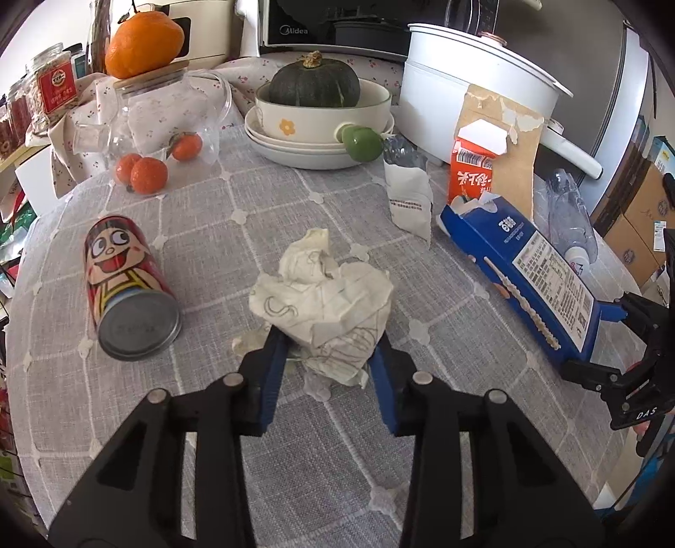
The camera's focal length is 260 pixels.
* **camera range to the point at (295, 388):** 0.121 m.
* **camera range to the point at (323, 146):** 0.216 m.
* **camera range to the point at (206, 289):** 0.153 m.
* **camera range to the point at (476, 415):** 0.062 m.
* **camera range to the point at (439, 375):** 0.131 m.
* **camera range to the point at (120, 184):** 0.214 m.
